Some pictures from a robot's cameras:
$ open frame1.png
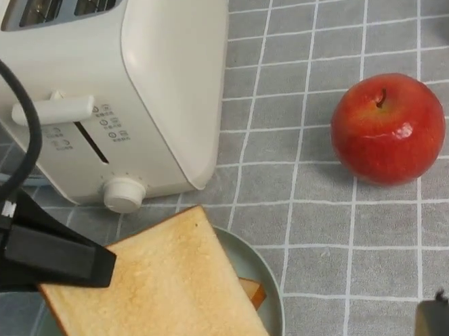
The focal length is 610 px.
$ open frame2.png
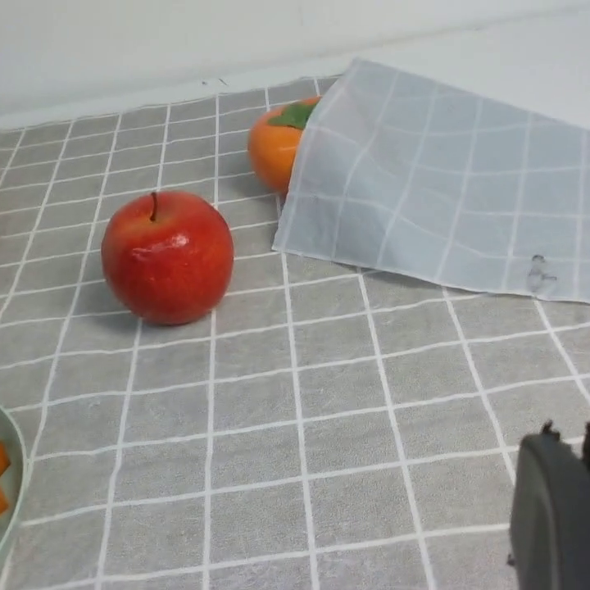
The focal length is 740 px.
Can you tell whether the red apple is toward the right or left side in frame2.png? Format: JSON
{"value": "left"}
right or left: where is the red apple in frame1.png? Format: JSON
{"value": "right"}
